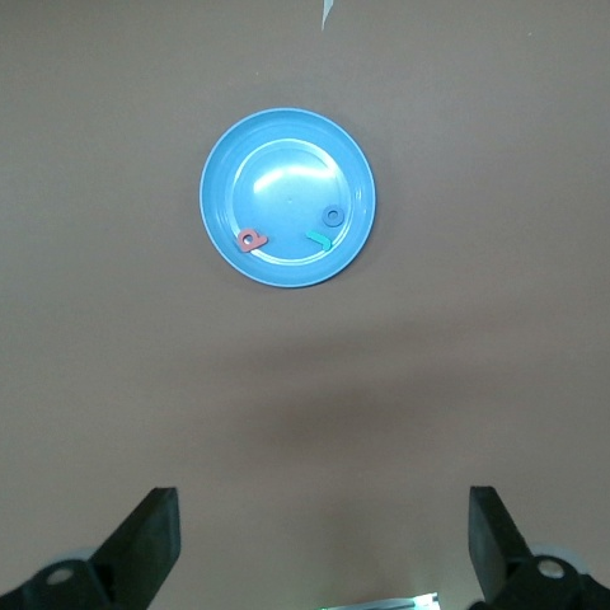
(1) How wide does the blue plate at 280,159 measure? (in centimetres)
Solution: 19.8 cm
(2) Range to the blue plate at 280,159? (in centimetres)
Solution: 56.2 cm
